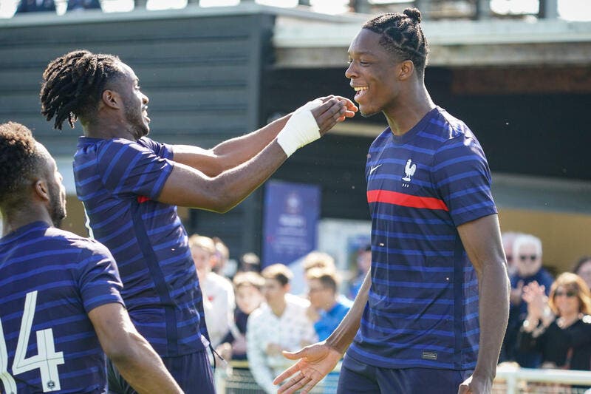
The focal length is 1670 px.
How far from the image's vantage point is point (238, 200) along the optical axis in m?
6.78

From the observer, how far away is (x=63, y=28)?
833 inches

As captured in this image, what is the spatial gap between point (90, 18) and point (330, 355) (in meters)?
14.1

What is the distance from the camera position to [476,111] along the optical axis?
2096 centimetres

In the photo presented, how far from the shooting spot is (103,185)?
21.9 feet

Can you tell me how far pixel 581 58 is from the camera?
51.7 feet

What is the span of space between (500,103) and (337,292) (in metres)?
6.95

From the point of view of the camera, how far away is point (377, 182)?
673 cm

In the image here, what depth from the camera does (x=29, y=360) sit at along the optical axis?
5.36 meters

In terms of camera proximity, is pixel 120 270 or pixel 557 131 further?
pixel 557 131

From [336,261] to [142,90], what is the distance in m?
3.23

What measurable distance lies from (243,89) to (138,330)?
1275 centimetres

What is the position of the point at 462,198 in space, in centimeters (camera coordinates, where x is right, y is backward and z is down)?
(62, -617, 1)

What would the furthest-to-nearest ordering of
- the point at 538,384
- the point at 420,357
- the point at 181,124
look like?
1. the point at 181,124
2. the point at 538,384
3. the point at 420,357

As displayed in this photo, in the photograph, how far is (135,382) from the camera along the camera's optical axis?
5428mm

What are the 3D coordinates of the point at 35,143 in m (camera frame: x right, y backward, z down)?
(-0.88, -5.67, -0.18)

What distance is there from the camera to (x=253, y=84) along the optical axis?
19101 mm

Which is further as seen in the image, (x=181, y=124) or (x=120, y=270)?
(x=181, y=124)

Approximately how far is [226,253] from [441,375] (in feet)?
38.1

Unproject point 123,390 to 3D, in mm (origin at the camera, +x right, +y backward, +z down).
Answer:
(-696, -6778, 784)

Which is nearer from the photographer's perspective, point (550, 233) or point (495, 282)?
point (495, 282)

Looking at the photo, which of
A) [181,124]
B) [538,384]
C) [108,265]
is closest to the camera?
[108,265]

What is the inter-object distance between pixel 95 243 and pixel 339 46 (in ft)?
41.0
